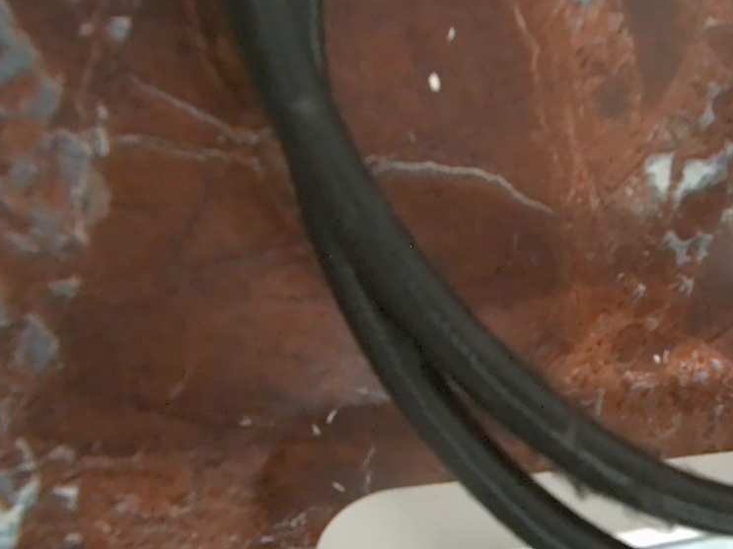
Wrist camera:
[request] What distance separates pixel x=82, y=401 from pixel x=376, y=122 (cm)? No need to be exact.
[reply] 5
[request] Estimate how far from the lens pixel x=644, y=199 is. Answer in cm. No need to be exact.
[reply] 11
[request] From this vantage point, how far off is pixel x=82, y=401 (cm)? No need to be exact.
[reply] 9
